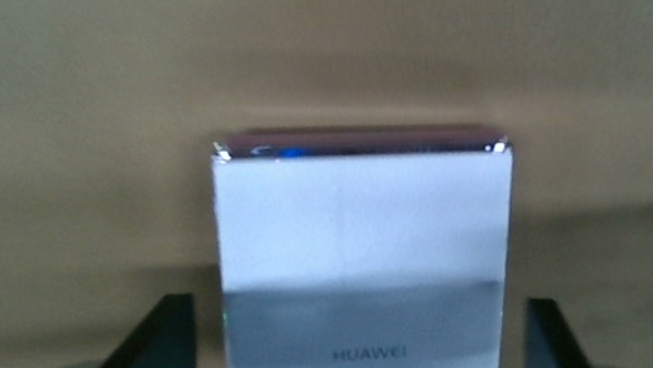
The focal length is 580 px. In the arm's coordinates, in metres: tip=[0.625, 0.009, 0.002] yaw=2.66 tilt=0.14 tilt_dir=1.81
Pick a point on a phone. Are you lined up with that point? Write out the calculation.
Phone: pixel (362, 281)
Spot straight below the gripper: (366, 314)
Error right in the picture: about -0.001 m
Error up in the picture: about 0.017 m
Picture right, in the arm's axes = (cos(yaw), sin(yaw)) = (cos(2.66), sin(2.66)) = (-0.886, 0.463)
Picture up, in the arm's axes = (-sin(yaw), cos(yaw)) = (-0.463, -0.886)
Move = error right * picture right + error up * picture up = -0.001 * (-0.886, 0.463) + 0.017 * (-0.463, -0.886) = (-0.007, -0.016) m
Goal = tip + move = (0.625, 0.009) + (-0.007, -0.016) = (0.618, -0.007) m
Length of the move = sqrt((-0.007)^2 + (-0.016)^2) = 0.017 m
Lined up (within 0.02 m)? 0.017 < 0.02, so yes
